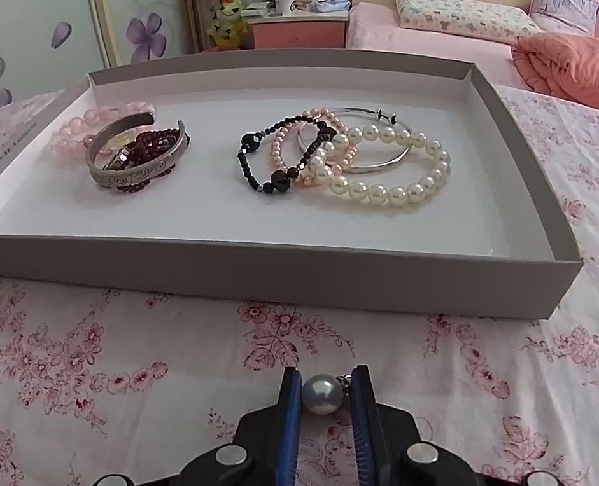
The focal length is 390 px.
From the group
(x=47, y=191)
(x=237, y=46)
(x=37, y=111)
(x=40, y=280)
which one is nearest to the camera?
(x=40, y=280)

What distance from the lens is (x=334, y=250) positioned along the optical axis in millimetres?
120

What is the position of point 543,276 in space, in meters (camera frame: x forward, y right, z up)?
(0.115, 0.083, -0.010)

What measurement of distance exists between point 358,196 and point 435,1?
1.77 metres

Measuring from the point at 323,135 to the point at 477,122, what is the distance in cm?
10.8

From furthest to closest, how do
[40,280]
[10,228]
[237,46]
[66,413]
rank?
[237,46]
[10,228]
[40,280]
[66,413]

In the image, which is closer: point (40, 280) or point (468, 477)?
point (468, 477)

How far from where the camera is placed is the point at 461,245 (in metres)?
0.16

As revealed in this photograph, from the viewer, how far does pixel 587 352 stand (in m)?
0.12

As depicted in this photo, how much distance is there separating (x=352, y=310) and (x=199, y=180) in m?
0.11

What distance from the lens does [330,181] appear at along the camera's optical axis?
0.19m

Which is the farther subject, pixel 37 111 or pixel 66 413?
pixel 37 111

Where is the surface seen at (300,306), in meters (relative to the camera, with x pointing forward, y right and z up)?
(0.148, 0.000, -0.024)

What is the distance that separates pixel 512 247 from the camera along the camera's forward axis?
160 mm

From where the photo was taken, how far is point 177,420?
11.8cm

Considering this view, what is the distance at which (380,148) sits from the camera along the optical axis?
219mm

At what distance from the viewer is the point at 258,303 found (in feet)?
0.49

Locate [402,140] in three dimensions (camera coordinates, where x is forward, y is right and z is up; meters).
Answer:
(0.213, 0.057, 0.059)

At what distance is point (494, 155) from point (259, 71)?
0.18 meters

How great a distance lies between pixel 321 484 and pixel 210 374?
0.176 ft

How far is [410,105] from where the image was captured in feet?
0.85

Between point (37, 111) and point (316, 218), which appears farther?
point (37, 111)

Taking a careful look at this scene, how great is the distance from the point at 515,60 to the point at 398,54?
125.3 centimetres
